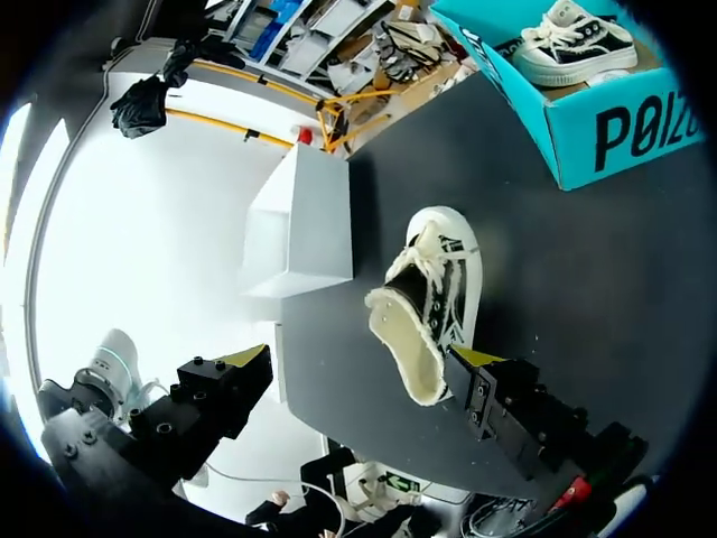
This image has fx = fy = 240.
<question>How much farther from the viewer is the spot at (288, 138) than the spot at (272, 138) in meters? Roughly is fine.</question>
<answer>0.8</answer>
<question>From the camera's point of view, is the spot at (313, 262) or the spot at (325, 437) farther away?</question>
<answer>spot at (325, 437)</answer>
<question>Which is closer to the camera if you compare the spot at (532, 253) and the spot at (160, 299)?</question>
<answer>spot at (532, 253)</answer>
